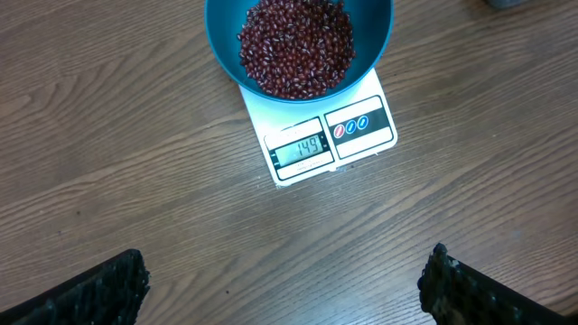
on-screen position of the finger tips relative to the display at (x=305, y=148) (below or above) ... Below.
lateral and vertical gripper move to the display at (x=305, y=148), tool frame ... 1.8 cm right, 6.1 cm down.
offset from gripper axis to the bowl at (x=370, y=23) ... 8.1 cm right, 7.0 cm up.
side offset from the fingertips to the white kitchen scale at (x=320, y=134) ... 3.5 cm right.
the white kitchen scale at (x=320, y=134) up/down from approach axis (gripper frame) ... 4.7 cm down.
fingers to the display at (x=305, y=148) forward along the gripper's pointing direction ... 24.1 cm.
